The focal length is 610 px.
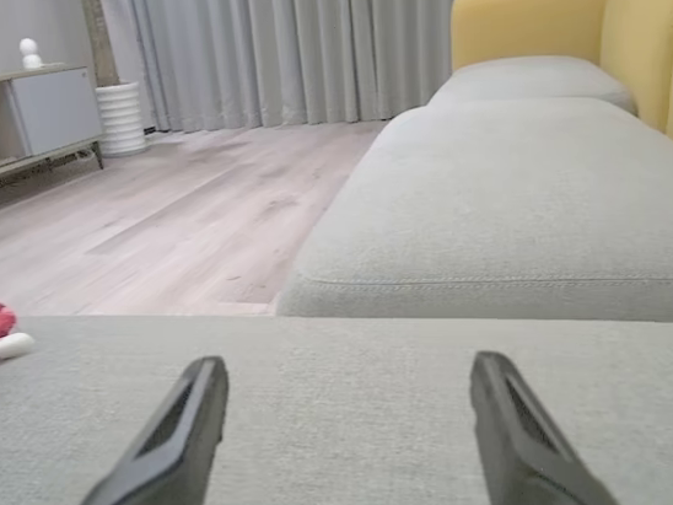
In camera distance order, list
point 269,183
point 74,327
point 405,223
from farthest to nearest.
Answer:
point 269,183
point 405,223
point 74,327

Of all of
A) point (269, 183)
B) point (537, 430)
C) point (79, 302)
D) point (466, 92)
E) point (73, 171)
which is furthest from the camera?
point (73, 171)

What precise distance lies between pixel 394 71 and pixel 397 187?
9.825ft

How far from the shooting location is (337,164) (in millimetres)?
2700

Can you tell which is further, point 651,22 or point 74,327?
point 651,22

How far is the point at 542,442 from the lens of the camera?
0.09 metres

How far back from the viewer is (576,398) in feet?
0.97

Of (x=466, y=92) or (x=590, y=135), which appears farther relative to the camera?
(x=466, y=92)

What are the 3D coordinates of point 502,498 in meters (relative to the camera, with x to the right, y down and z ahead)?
(0.024, 0.036, 0.084)

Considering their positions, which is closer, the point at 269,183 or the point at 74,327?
the point at 74,327

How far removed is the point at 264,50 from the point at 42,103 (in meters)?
1.49

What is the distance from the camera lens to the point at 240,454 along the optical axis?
0.905 ft

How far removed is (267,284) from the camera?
1476 mm

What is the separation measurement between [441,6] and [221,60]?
53.08 inches

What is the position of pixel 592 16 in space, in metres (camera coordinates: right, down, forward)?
(1.005, -0.920, 2.477)

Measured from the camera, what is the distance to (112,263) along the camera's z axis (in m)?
1.73

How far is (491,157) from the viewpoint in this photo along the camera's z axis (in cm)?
86.7

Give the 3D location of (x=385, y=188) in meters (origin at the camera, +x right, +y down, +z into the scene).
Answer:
(0.063, -0.081, 0.800)

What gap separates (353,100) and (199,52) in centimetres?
100.4

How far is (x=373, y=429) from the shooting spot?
285 mm

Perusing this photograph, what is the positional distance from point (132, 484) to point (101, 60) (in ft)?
11.81

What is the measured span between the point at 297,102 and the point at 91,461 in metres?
3.69

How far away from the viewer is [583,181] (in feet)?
2.37
